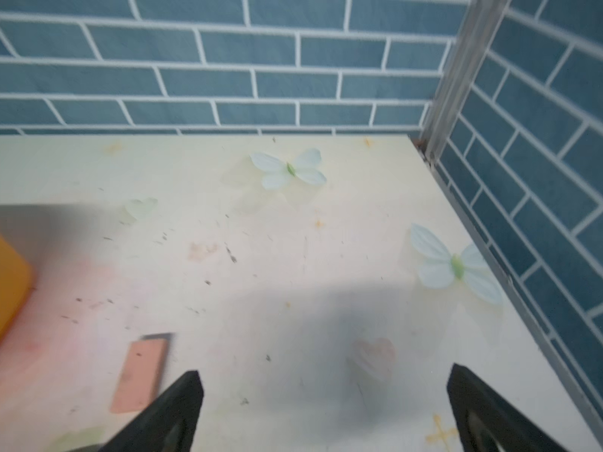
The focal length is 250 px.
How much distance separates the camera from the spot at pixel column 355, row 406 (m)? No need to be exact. It's roughly 0.19 m from the lens.
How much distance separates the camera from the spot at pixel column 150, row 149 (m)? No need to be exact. It's roughly 0.39 m from the lens.
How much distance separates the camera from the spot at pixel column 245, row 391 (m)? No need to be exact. It's roughly 0.19 m from the lens.
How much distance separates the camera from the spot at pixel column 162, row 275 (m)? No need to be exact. It's roughly 0.26 m from the lens.
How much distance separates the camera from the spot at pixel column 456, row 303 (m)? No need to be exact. It's roughly 0.24 m from the lens.
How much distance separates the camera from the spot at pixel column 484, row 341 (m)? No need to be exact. It's roughly 0.22 m from the lens.
